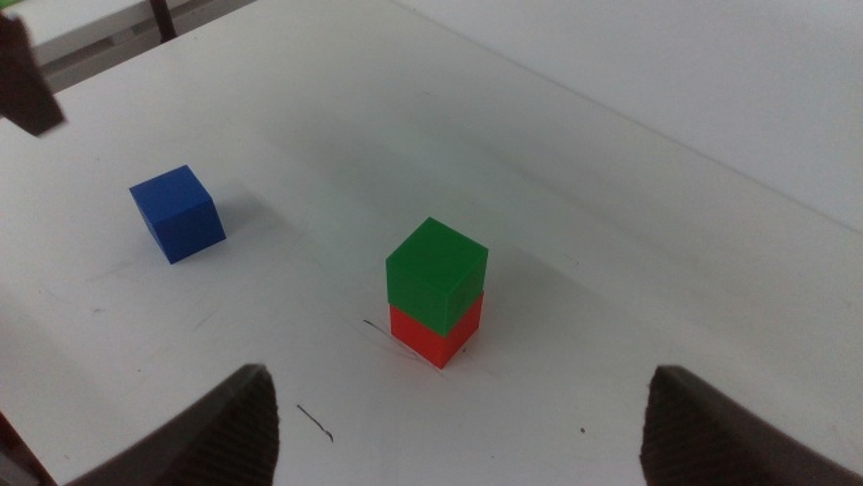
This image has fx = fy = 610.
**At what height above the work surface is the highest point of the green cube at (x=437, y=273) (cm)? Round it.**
The top of the green cube at (x=437, y=273) is 11 cm above the work surface.

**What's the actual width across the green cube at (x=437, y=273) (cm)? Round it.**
In reality, the green cube at (x=437, y=273) is 6 cm wide.

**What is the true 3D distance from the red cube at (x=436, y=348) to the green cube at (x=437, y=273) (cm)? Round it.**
Measured point to point, the red cube at (x=436, y=348) and the green cube at (x=437, y=273) are 8 cm apart.

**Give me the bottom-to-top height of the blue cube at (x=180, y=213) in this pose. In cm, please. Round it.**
The blue cube at (x=180, y=213) rises 5 cm from the work surface.

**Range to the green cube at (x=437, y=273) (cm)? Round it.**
Measured from the camera, the green cube at (x=437, y=273) is 38 cm away.

